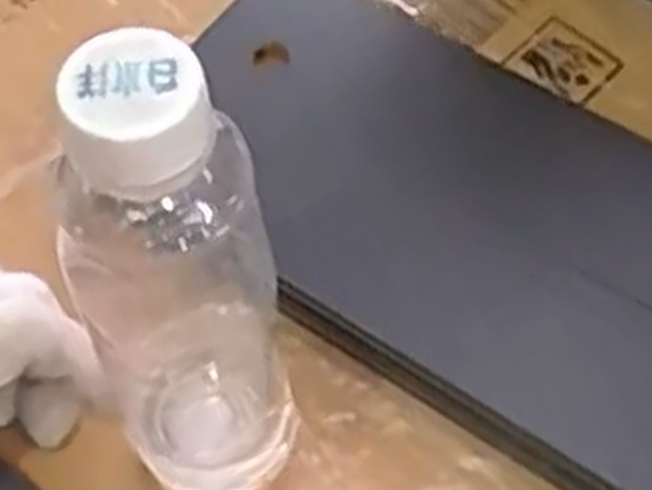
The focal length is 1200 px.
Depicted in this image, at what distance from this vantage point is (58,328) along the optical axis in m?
0.38

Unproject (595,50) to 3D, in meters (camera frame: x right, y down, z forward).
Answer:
(0.111, -0.080, 0.491)

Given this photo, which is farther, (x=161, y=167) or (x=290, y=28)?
(x=290, y=28)

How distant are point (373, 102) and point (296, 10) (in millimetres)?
64

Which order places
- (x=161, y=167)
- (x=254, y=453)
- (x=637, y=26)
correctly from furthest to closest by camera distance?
(x=637, y=26) → (x=254, y=453) → (x=161, y=167)

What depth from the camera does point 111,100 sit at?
25.8cm

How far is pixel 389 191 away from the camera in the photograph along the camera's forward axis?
1.877ft

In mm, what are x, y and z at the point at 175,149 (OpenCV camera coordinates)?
(-33, -21, 262)

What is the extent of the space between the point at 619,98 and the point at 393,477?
182 millimetres

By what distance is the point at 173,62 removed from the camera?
261 mm

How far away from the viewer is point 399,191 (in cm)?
57.3

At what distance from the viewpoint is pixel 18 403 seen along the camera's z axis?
412mm

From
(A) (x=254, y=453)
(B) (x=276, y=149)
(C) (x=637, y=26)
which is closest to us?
(A) (x=254, y=453)

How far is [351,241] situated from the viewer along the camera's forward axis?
23.03 inches

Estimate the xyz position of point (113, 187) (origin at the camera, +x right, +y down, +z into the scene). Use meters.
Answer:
(-0.047, -0.013, 0.267)

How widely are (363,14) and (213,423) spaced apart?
194mm

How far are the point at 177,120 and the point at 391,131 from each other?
0.992 ft

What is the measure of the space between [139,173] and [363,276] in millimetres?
336

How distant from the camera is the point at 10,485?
1.296ft

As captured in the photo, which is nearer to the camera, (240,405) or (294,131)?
(240,405)

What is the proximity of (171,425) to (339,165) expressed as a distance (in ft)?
0.64

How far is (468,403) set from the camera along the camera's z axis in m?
0.42

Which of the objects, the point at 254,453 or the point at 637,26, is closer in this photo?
the point at 254,453
